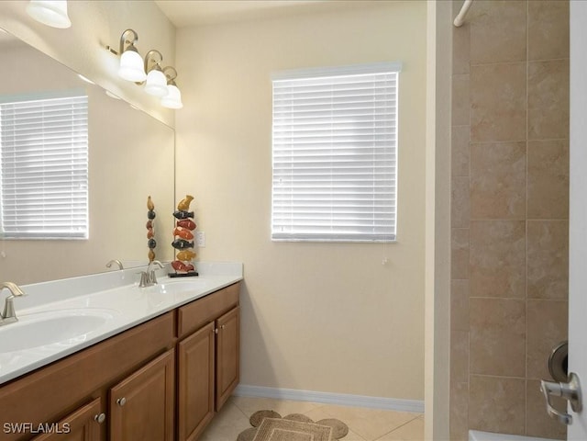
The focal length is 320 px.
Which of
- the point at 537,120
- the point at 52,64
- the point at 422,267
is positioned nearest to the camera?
the point at 537,120

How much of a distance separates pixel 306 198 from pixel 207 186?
0.76 m

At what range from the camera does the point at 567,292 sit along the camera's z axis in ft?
3.90

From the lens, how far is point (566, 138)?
1.17 m

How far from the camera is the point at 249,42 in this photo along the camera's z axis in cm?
233

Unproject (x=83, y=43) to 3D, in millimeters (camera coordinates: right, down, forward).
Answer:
(-1099, -925, 1660)

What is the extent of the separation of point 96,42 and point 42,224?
1.05 meters

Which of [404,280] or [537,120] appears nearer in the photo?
[537,120]

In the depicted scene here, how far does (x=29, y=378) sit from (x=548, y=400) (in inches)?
47.8

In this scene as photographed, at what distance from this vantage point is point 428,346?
4.52 feet

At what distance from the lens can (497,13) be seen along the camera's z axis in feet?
4.02

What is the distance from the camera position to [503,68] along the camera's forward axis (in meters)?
1.23

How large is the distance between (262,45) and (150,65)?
2.60ft

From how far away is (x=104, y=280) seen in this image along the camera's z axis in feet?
5.76

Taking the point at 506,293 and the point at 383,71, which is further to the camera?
the point at 383,71

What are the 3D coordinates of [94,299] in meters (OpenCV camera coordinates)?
(-0.96, 0.38, 1.53)

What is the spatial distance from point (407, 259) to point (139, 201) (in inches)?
71.5

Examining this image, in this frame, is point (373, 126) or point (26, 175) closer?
point (26, 175)

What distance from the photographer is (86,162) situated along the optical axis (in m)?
1.65

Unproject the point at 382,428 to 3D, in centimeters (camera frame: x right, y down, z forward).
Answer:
(55, 128, 195)

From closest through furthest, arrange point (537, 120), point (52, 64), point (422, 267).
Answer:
point (537, 120)
point (52, 64)
point (422, 267)

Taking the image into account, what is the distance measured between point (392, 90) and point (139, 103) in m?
1.70

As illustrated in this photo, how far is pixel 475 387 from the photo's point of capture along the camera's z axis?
126 cm
